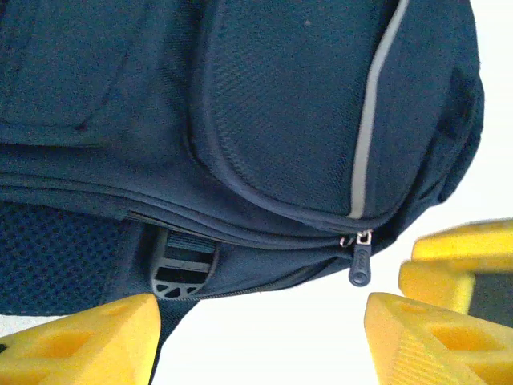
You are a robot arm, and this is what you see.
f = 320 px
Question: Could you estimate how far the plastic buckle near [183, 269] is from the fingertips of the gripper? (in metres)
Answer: 0.062

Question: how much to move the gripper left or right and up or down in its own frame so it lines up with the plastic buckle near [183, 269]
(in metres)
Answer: 0.036 left, then 0.022 down

